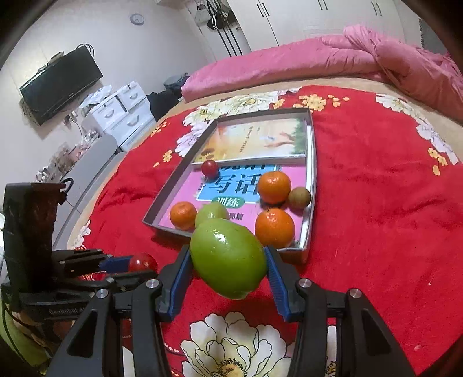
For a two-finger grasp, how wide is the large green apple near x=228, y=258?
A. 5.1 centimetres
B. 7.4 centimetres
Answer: A. 5.1 centimetres
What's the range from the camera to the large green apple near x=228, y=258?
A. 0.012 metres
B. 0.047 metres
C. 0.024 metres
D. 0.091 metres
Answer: D. 0.091 metres
